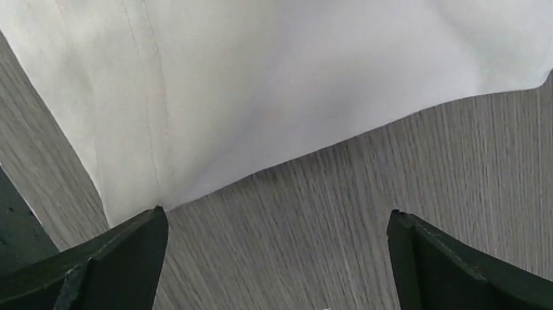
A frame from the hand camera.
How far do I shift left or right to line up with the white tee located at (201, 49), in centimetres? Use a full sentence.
The lateral move that lines the hand up with the white tee located at (201, 49) is 2.8 centimetres to the left.
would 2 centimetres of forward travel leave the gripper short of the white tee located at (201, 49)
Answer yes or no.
Yes.
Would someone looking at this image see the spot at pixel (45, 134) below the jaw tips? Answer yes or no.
No.
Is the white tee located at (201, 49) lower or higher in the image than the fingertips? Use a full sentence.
In the image, the white tee located at (201, 49) appears higher than the fingertips.
